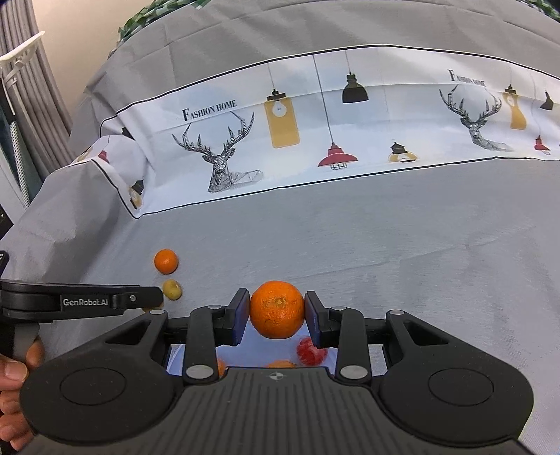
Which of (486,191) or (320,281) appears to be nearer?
(320,281)

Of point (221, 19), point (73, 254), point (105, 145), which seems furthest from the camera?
point (105, 145)

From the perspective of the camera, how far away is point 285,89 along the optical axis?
1.655 feet

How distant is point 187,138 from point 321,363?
1.787 ft

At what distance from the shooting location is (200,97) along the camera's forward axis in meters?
0.527

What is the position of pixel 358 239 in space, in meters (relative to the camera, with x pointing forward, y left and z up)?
(0.357, -0.114, -0.007)

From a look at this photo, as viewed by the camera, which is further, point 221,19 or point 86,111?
point 86,111

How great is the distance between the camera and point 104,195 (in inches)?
17.51

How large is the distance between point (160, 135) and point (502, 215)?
0.719m

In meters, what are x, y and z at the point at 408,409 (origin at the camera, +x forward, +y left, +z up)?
(0.041, -0.028, -0.037)

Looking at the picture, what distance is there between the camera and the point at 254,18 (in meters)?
0.423

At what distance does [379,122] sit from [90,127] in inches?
30.84

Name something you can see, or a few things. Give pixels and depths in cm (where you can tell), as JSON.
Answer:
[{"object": "orange", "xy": [277, 310], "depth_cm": 13.0}, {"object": "red fruit", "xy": [310, 351]}]

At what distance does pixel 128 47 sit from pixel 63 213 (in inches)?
18.46

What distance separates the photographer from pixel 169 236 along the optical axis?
1.509 feet

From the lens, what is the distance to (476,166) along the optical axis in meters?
0.408

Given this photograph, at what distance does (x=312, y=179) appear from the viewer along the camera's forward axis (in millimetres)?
491

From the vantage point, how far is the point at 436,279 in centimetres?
27.4
